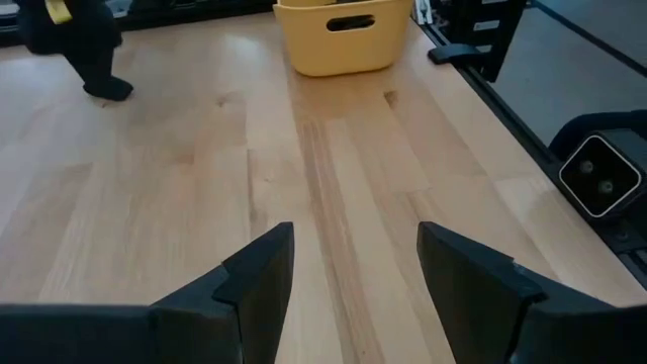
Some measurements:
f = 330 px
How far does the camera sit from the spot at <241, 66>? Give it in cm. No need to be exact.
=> around 39 centimeters
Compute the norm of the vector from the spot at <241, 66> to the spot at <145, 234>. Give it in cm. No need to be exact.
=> around 23 centimeters
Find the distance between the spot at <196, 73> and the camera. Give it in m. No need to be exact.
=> around 0.38 meters
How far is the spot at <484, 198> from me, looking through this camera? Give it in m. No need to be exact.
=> around 0.24 meters
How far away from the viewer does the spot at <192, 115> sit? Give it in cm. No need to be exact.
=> around 33 centimeters
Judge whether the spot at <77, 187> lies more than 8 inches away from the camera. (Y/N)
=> Y
